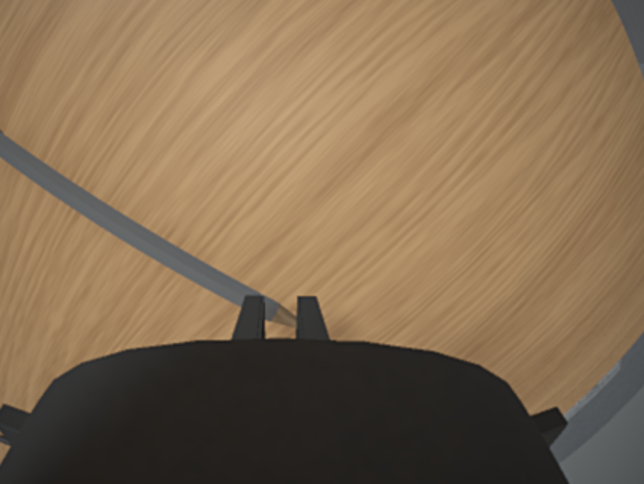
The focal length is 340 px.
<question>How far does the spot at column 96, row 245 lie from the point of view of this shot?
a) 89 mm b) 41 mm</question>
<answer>a)</answer>
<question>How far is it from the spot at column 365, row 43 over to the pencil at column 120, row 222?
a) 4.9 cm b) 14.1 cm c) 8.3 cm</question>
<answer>c)</answer>
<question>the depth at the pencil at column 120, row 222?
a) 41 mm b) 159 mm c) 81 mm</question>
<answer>c)</answer>
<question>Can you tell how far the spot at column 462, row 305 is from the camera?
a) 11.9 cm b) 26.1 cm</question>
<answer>a)</answer>
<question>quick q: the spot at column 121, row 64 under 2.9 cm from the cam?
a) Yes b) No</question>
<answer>b)</answer>
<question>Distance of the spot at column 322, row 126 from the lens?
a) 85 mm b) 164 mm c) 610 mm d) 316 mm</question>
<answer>a)</answer>
